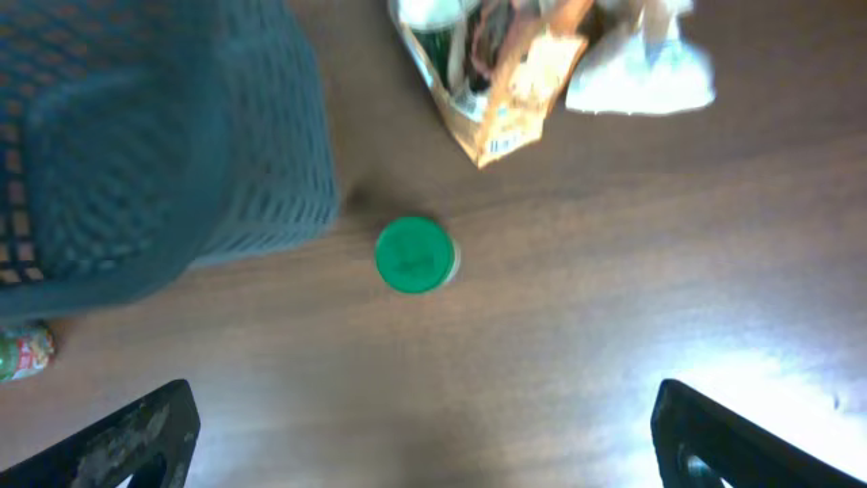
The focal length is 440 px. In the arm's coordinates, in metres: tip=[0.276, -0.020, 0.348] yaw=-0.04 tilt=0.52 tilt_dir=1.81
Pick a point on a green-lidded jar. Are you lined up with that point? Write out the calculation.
Green-lidded jar: pixel (416, 248)
Where the gripper would land: (484, 301)
Gap right in the image ≈ -0.054 m
Gap up in the image ≈ 0.048 m
Image right, in the arm's axes = (cos(yaw), sin(yaw)) = (cos(-0.04), sin(-0.04)) = (0.999, -0.040)
Image up, in the arm's axes = (-sin(yaw), cos(yaw)) = (0.040, 0.999)
Move = gap right × image right + gap up × image up = -0.054 × (0.999, -0.040) + 0.048 × (0.040, 0.999) = (-0.052, 0.050) m
Target = tip + move = (0.276, -0.020) + (-0.052, 0.050) = (0.224, 0.030) m
Distance to move = √((-0.052)² + 0.050²) = 0.072 m
Lined up (within 0.02 m)? 0.072 ≥ 0.02, so no
